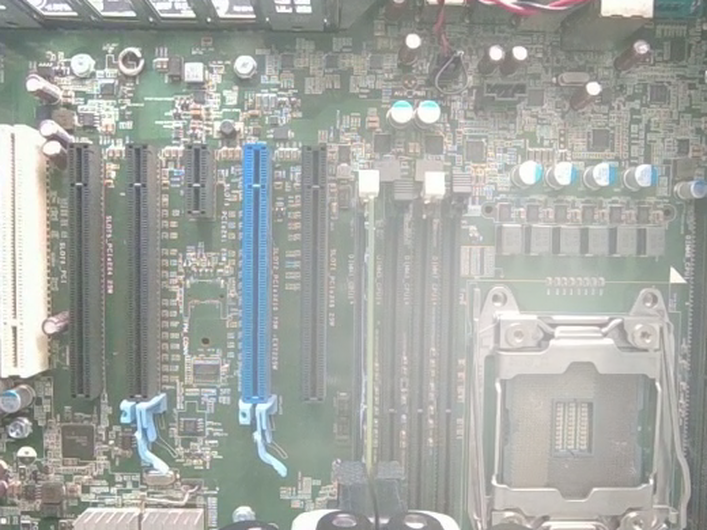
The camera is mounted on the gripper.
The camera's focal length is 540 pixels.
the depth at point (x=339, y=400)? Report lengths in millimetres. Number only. 197
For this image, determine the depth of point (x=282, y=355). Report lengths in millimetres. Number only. 197
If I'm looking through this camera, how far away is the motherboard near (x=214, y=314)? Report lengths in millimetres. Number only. 196
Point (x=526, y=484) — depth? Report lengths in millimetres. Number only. 197
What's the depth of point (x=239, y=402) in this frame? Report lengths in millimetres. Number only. 187
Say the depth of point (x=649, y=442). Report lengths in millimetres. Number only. 199
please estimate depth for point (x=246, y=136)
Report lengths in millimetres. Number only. 195
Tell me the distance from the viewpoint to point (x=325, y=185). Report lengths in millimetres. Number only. 190
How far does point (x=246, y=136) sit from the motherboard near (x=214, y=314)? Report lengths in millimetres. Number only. 66
